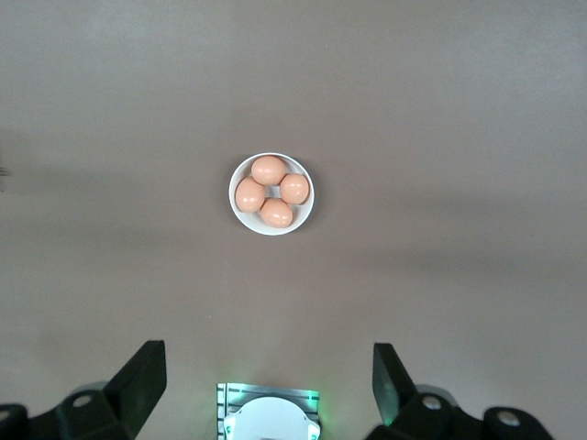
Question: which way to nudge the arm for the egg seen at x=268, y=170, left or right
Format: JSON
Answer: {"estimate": "left"}

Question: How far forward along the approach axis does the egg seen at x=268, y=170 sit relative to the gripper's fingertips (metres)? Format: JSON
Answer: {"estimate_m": 0.328}

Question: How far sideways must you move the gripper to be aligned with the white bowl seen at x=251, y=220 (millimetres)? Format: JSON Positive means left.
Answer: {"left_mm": 49}

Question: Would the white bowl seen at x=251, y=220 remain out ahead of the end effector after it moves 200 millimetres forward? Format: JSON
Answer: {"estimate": true}

